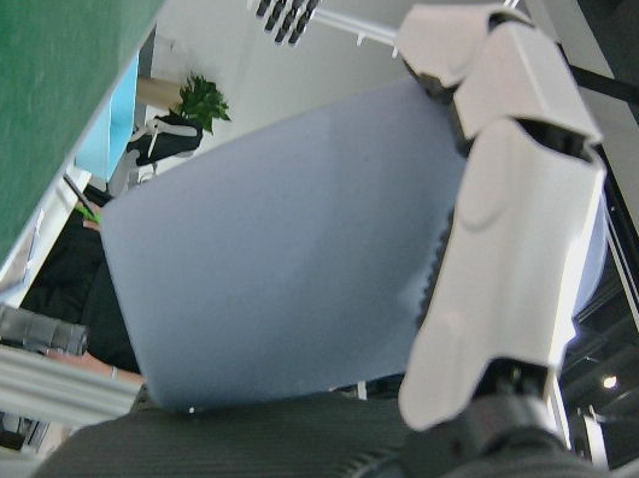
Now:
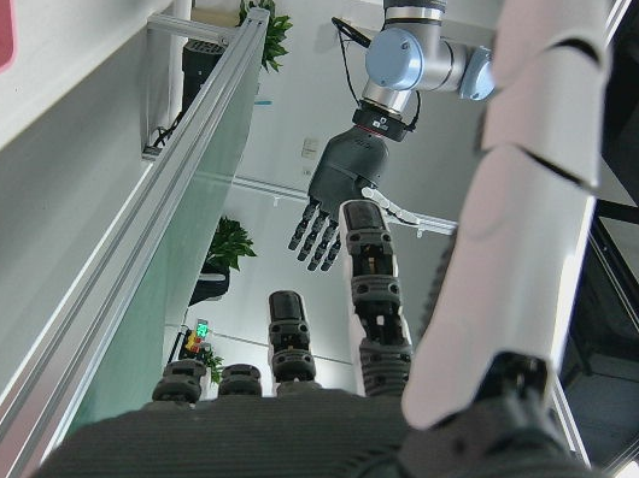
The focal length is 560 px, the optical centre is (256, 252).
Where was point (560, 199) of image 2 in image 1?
moved
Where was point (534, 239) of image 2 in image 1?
moved
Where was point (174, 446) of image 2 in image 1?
on the gripper
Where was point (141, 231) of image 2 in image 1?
out of view
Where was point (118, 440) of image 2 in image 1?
on the gripper
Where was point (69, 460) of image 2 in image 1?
on the gripper
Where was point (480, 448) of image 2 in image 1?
on the gripper
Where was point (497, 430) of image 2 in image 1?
on the gripper
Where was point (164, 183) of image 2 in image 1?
out of view
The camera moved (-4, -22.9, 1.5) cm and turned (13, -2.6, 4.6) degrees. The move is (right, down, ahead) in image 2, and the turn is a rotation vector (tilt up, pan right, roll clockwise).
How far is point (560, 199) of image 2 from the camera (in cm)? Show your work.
In image 1: it moved, so can't triangulate
Estimated depth ≈ 9.1 cm
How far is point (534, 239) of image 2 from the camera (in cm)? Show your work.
In image 1: it moved, so can't triangulate
Estimated depth ≈ 8.9 cm
